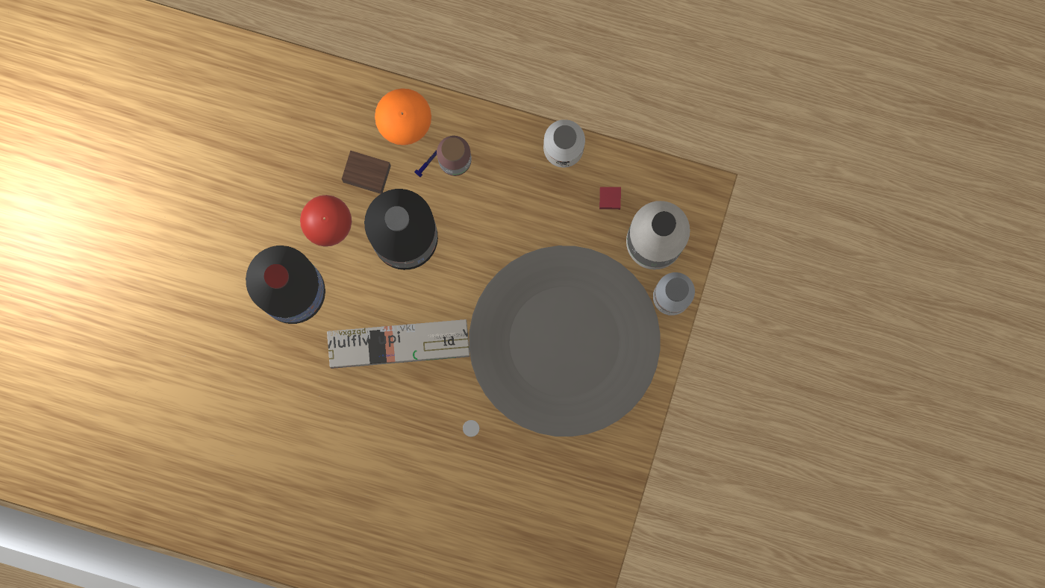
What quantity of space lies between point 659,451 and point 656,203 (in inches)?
43.53

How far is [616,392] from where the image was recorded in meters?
4.581

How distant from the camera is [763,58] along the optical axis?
5.493 metres

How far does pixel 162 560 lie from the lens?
17.107 ft

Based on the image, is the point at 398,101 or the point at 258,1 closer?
the point at 398,101

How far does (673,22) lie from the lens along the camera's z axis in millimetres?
5496

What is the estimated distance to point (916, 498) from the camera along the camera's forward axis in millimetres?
5451

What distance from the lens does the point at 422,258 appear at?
4.509m

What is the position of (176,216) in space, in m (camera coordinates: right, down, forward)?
(-0.462, -0.103, 4.606)

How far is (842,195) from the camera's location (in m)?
5.480

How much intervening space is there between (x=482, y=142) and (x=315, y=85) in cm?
23.7

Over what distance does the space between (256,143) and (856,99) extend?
4.109 feet

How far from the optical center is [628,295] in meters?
4.585

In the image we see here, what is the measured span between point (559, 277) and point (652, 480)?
92.8cm

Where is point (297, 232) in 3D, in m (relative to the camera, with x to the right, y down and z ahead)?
(-0.301, -0.082, 4.605)
